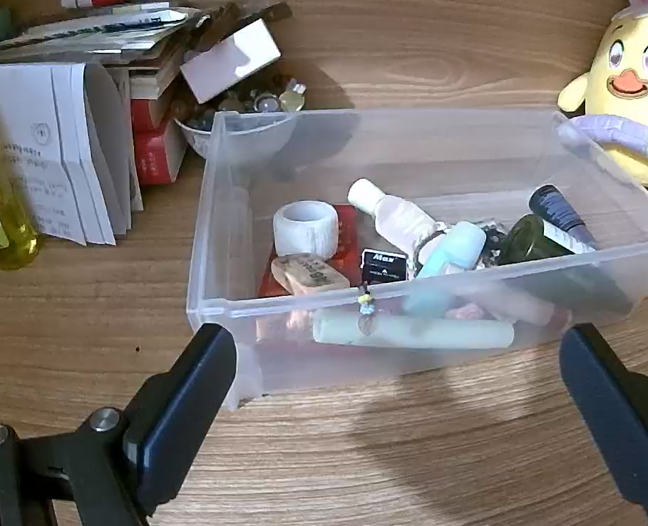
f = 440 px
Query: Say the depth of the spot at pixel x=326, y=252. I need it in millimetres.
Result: Its depth is about 252 millimetres.
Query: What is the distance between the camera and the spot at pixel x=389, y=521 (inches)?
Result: It's about 7 inches away.
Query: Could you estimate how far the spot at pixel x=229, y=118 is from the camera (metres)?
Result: Maybe 0.27 metres.
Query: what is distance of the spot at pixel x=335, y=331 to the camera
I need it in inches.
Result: 7 inches from the camera.
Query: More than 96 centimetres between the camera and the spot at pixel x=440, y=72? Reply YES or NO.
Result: NO.
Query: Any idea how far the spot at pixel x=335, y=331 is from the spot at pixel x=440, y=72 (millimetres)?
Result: I get 315 millimetres.
